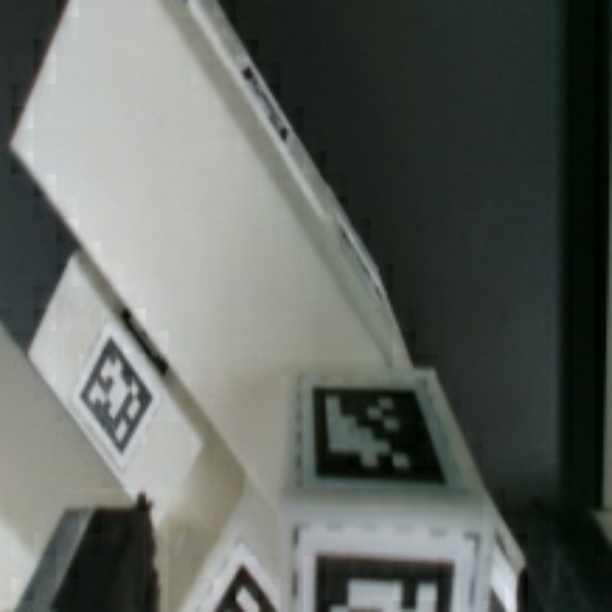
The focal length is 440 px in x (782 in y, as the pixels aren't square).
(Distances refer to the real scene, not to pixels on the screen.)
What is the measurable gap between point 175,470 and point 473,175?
137 mm

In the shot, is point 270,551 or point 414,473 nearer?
point 414,473

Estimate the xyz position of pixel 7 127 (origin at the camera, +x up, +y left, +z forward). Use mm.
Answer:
(41, 121, 180)

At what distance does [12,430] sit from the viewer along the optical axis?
10.5cm

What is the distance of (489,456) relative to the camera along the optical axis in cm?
20.5

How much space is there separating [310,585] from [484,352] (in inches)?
6.11

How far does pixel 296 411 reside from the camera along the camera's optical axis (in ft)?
0.26

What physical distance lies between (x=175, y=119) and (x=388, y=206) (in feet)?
0.39

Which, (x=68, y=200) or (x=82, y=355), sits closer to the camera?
(x=68, y=200)

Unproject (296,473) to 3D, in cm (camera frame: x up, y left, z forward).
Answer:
(-1.4, 0.1, 6.7)

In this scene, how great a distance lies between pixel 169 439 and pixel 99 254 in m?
0.09

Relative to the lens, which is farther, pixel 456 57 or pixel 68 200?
pixel 456 57

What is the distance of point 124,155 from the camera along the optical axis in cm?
8.5

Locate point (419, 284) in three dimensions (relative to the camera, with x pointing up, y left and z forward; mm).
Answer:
(5, -49, 192)

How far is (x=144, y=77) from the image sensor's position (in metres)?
0.08

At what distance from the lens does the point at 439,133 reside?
0.598 ft

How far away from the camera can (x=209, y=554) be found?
103mm

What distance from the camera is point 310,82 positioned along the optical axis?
179mm

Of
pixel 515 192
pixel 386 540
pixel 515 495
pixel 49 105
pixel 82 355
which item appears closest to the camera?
pixel 386 540

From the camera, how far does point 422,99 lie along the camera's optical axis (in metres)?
0.18

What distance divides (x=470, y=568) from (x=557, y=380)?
6.42 inches

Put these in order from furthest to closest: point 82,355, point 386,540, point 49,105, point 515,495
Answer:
point 515,495 → point 82,355 → point 49,105 → point 386,540

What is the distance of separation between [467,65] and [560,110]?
40 millimetres
